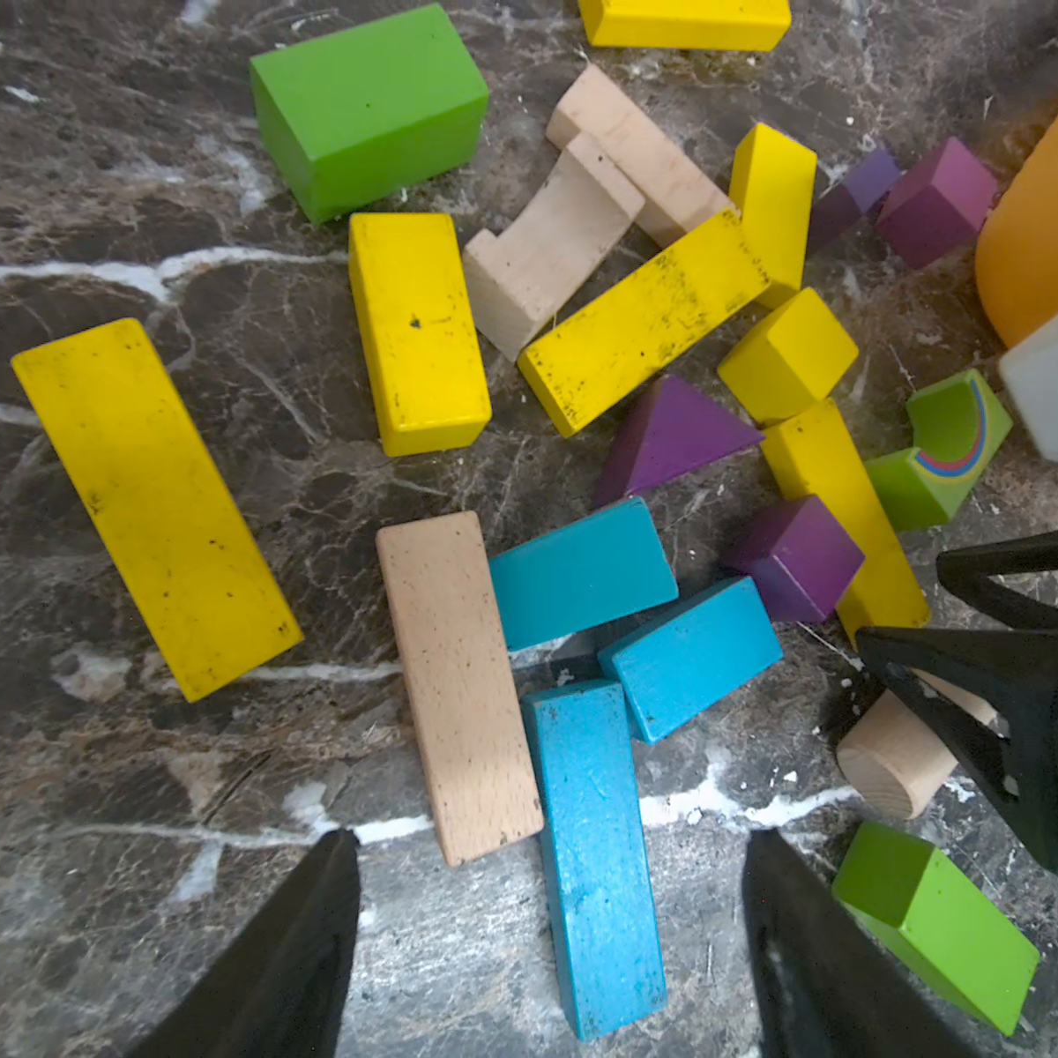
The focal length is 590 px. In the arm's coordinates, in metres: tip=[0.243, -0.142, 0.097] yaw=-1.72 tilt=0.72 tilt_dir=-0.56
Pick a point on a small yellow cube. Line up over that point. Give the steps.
Small yellow cube: pixel (794, 354)
Spot straight below the gripper: (463, 771)
Gap right in the image: about 0.111 m
Gap up in the image: about 0.124 m
Image right, in the arm's axes = (cos(yaw), sin(yaw)) = (cos(-1.72), sin(-1.72)) = (-0.149, -0.989)
Image up, in the arm's axes = (-sin(yaw), cos(yaw)) = (0.989, -0.149)
Move = gap right * image right + gap up * image up = 0.111 * (-0.149, -0.989) + 0.124 * (0.989, -0.149) = (0.106, -0.128) m
Target = tip + move = (0.243, -0.142) + (0.106, -0.128) = (0.349, -0.270) m
Length of the move = sqrt(0.106^2 + (-0.128)^2) = 0.166 m
Already lined up (within 0.02 m)? 0.166 >= 0.02, so no
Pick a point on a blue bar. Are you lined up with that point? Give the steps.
Blue bar: pixel (606, 935)
Spot straight below the gripper: (463, 771)
Gap right in the image: about 0.043 m
Gap up in the image: about -0.045 m
Image right, in the arm's axes = (cos(yaw), sin(yaw)) = (cos(-1.72), sin(-1.72)) = (-0.149, -0.989)
Image up, in the arm's axes = (-sin(yaw), cos(yaw)) = (0.989, -0.149)
Move = gap right * image right + gap up * image up = 0.043 * (-0.149, -0.989) + (-0.045) * (0.989, -0.149) = (-0.051, -0.036) m
Target = tip + move = (0.243, -0.142) + (-0.051, -0.036) = (0.192, -0.178) m
Length of the move = sqrt((-0.051)^2 + (-0.036)^2) = 0.062 m
Lined up (within 0.02 m)? 0.062 >= 0.02, so no
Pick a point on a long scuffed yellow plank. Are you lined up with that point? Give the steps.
Long scuffed yellow plank: pixel (94, 380)
Spot straight below the gripper: (463, 771)
Gap right in the image: about -0.095 m
Gap up in the image: about 0.094 m
Image right, in the arm's axes = (cos(yaw), sin(yaw)) = (cos(-1.72), sin(-1.72)) = (-0.149, -0.989)
Image up, in the arm's axes = (-sin(yaw), cos(yaw)) = (0.989, -0.149)
Move = gap right * image right + gap up * image up = -0.095 * (-0.149, -0.989) + 0.094 * (0.989, -0.149) = (0.107, 0.080) m
Target = tip + move = (0.243, -0.142) + (0.107, 0.080) = (0.350, -0.062) m
Length of the move = sqrt(0.107^2 + 0.080^2) = 0.134 m
Lined up (within 0.02 m)? 0.134 >= 0.02, so no
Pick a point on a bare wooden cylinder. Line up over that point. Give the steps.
Bare wooden cylinder: pixel (894, 758)
Spot straight below the gripper: (463, 771)
Gap right in the image: about 0.145 m
Gap up in the image: about -0.004 m
Image right, in the arm's axes = (cos(yaw), sin(yaw)) = (cos(-1.72), sin(-1.72)) = (-0.149, -0.989)
Image up, in the arm's axes = (-sin(yaw), cos(yaw)) = (0.989, -0.149)
Move = gap right * image right + gap up * image up = 0.145 * (-0.149, -0.989) + (-0.004) * (0.989, -0.149) = (-0.026, -0.143) m
Target = tip + move = (0.243, -0.142) + (-0.026, -0.143) = (0.217, -0.285) m
Length of the move = sqrt((-0.026)^2 + (-0.143)^2) = 0.145 m
Already lined up (within 0.02 m)? 0.145 >= 0.02, so no
